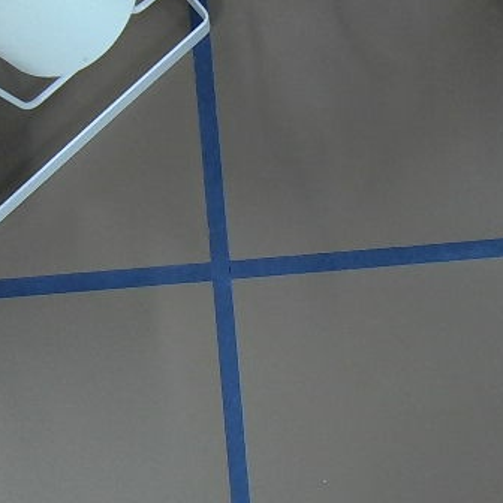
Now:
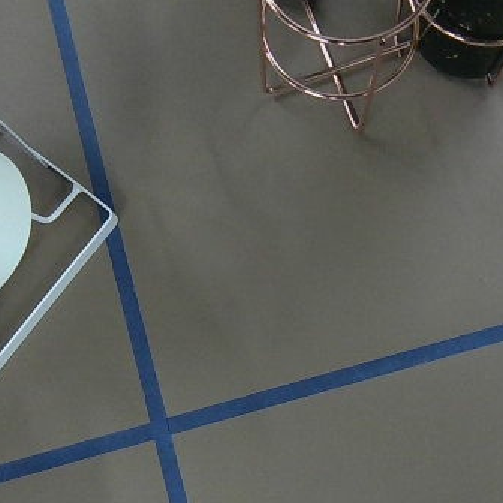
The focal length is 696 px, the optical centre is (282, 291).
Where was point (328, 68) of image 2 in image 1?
out of view
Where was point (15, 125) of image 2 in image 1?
out of view
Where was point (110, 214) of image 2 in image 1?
[203, 19]
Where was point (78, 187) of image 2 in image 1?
out of view
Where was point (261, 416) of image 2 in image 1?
[331, 278]
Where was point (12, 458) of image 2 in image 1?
[54, 272]
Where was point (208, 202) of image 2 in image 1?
[316, 29]
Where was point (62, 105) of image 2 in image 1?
out of view
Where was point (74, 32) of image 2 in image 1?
out of view
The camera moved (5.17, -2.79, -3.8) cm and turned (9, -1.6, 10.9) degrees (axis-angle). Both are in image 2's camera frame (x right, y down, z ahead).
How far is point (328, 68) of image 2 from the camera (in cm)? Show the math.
In image 1: out of view, so can't triangulate
Depth ≈ 43.4 cm
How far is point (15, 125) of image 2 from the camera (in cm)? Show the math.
In image 1: out of view, so can't triangulate
Depth ≈ 43.0 cm
